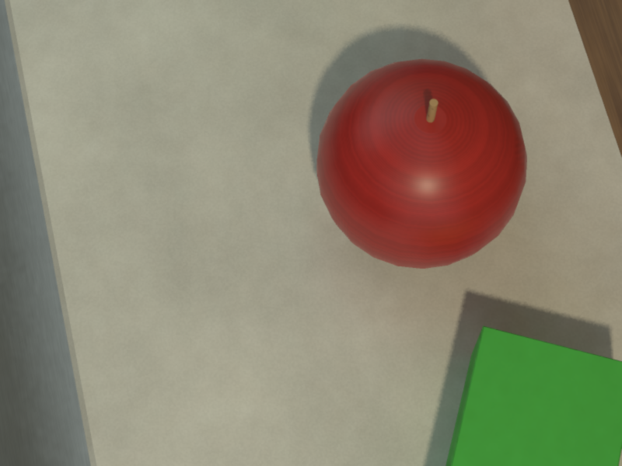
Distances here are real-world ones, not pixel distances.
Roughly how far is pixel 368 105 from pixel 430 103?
0.078 feet

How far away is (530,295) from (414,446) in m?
0.066

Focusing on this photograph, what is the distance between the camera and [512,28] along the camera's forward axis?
497 millimetres

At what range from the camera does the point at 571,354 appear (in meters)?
0.418

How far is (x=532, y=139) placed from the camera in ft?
1.574

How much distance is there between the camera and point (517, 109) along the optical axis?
1.589 feet

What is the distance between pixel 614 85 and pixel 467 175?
0.294 feet

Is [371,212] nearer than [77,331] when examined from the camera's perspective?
Yes

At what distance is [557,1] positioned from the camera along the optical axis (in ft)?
1.648

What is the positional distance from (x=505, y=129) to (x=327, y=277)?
0.081 metres

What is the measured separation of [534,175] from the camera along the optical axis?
1.557 ft

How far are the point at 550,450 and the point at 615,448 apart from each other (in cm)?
2.0

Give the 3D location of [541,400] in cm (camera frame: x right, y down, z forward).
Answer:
(6.9, 5.0, 41.2)

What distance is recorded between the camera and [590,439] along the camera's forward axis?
408mm

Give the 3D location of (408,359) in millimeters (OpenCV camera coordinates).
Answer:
(32, 42, 447)

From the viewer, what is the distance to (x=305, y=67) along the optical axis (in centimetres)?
49.0

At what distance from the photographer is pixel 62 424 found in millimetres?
1371

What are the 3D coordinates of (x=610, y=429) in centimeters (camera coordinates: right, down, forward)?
(9.0, 5.9, 40.9)

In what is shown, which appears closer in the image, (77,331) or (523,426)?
(523,426)

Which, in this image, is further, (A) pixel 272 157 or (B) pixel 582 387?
(A) pixel 272 157

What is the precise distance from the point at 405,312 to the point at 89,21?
157 mm
